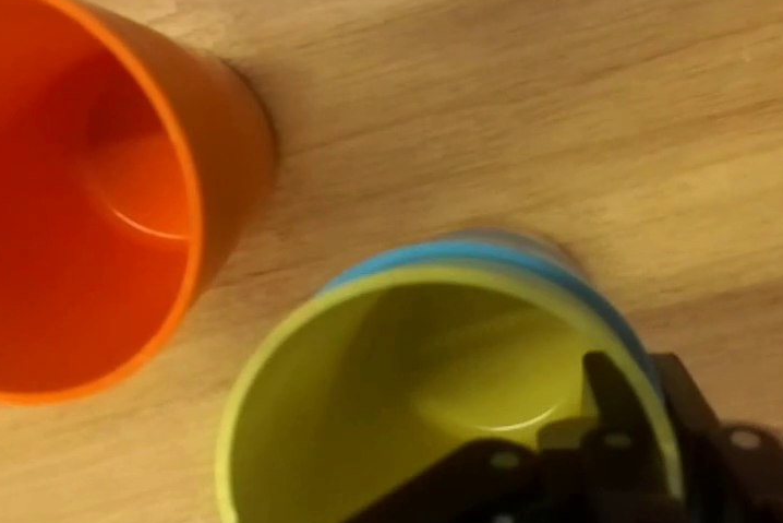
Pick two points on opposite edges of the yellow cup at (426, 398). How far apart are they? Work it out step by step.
Real size: about 8.1 cm
Opposite edges: (219, 446), (630, 352)
Size in pixels = sqrt((630 - 219)^2 + (446 - 352)^2) = 422 px
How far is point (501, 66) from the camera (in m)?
0.214
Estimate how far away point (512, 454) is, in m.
0.119
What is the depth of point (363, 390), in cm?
21.1
